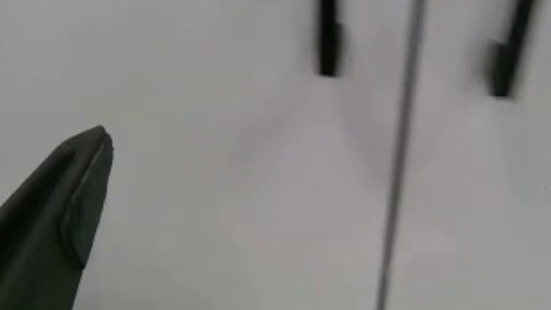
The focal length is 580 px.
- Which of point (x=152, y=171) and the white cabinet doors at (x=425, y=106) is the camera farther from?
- Point (x=152, y=171) is the more distant one.
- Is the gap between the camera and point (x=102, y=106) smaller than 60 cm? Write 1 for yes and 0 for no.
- 1
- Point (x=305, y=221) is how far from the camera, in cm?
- Estimated at 35.0 cm.
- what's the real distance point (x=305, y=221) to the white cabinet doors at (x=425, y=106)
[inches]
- roughly 4.3 in
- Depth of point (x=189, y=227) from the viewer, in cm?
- It's 37.5 cm away.
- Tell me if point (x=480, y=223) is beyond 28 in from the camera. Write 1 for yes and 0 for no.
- 0
